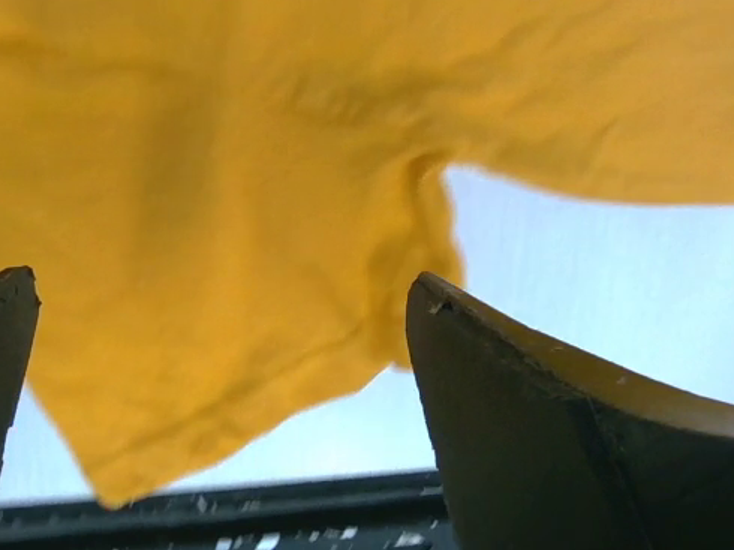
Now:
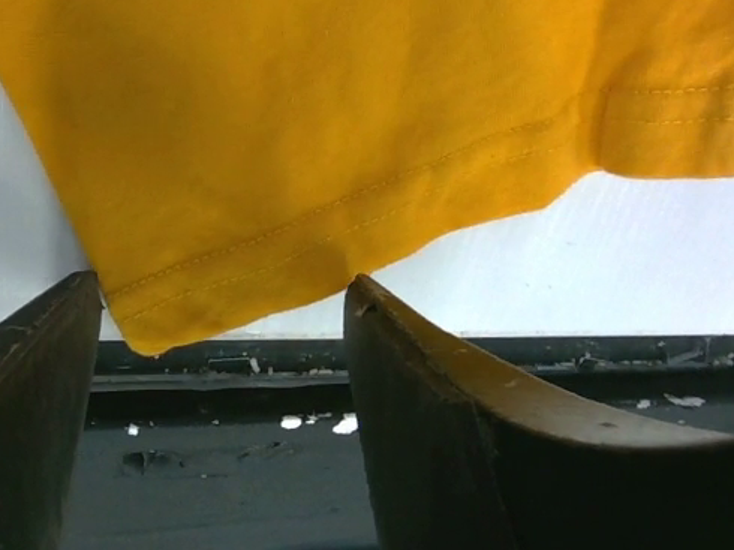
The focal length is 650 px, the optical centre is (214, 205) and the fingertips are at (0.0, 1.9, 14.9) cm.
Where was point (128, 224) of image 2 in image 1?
[93, 426]
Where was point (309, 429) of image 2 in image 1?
out of view
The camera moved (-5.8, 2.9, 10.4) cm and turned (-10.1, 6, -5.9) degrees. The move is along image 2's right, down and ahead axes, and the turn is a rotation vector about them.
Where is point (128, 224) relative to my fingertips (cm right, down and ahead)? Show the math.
Same point in image 1: (93, 426)
Lens distortion: small
Without the rotation = (93, 426) rotated by (10.1, -6, 5.9) degrees = (11, 292)
Shift in x = 11 - 128 = -117 px
Pixels from centre = 11 - 214 = -203 px
Depth = (focal length * move right - pixels from centre * move ahead) / shift = (650 * (-5.8) - (-203) * 10.4) / (-117) = (-3770 - (-2111.2)) / (-117) = -1658.8 / (-117) = 14.2 cm
Right of the camera = (x - centre x) * depth / focal length = (128 - 214) * 14.2 / 650 = -1.9 cm
Down from the camera = (y - centre y) * depth / focal length = (224 - 205) * 14.2 / 650 = 0.4 cm
From the fingertips = (right, down, depth) - fingertips = (-1.9, 0.4, 14.2) - (0.0, 1.9, 14.9) = (-1.9, -1.5, -0.7) cm
If I closed now, would that point be between the fingertips? maybe
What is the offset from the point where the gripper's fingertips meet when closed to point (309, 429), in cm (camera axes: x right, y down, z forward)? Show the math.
Same point in image 1: out of view, so can't triangulate
Estimated depth ≈ 18.4 cm
Right of the camera = (x - centre x) * depth / focal length = (309 - 214) * 18.4 / 650 = 2.7 cm
Down from the camera = (y - centre y) * depth / focal length = (429 - 205) * 18.4 / 650 = 6.3 cm
From the fingertips = (right, down, depth) - fingertips = (2.7, 6.3, 18.4) - (0.0, 1.9, 14.9) = (2.7, 4.4, 3.5) cm
If I closed now, would that point be between the fingertips? no
